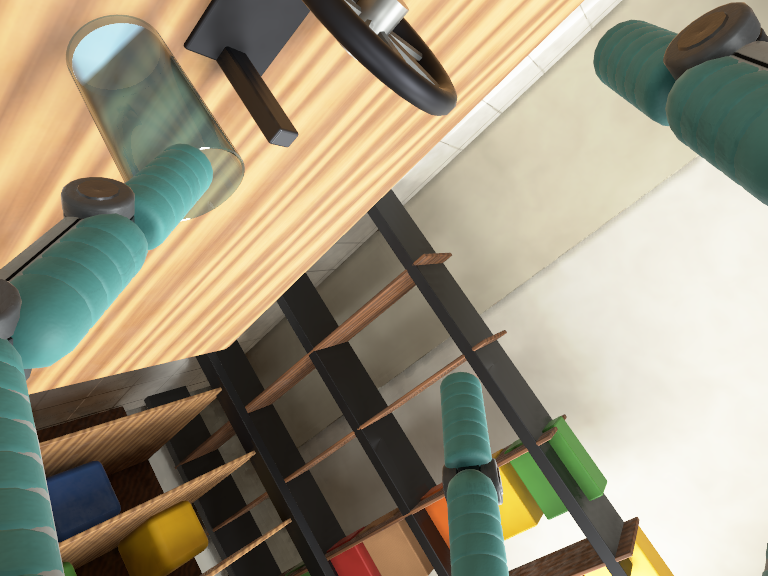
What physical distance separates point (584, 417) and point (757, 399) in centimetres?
81.5

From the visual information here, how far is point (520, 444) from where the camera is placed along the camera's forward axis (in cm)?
249.3

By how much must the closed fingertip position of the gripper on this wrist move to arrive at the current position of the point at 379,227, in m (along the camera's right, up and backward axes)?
(-0.034, 0.287, -2.490)

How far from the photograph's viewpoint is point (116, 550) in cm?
294.2

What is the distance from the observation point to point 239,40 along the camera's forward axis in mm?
510

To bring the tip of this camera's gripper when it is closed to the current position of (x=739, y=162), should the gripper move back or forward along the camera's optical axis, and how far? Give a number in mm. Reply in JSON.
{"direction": "back", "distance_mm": 90}

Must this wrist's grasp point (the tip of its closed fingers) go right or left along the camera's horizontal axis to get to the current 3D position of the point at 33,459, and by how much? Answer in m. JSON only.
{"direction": "left", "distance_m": 0.059}

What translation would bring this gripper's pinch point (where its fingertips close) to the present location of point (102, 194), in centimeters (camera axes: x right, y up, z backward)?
(-7.4, 0.1, 4.8)

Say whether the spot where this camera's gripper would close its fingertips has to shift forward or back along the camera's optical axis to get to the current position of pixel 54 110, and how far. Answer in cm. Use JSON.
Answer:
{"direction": "forward", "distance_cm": 30.3}

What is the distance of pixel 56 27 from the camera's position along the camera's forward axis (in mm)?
408

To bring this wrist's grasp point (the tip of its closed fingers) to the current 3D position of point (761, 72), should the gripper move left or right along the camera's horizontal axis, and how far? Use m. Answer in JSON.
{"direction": "right", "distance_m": 0.047}

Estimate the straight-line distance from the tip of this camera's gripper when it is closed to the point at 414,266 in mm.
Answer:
2412

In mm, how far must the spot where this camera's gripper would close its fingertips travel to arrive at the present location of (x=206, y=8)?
414

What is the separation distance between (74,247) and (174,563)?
295.2 centimetres

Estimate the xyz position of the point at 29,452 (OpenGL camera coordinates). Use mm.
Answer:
(-50, -23, -73)

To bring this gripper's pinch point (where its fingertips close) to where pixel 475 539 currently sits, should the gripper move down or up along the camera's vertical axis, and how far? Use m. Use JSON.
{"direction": "down", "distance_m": 0.090}

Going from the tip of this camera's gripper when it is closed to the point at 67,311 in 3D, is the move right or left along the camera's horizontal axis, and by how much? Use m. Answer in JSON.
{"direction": "left", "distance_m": 0.067}

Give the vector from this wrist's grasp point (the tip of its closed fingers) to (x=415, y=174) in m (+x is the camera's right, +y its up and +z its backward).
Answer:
(0.173, 0.642, -2.887)

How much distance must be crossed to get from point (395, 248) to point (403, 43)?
84.39 inches

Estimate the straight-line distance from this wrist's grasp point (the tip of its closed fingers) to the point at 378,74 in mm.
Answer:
247
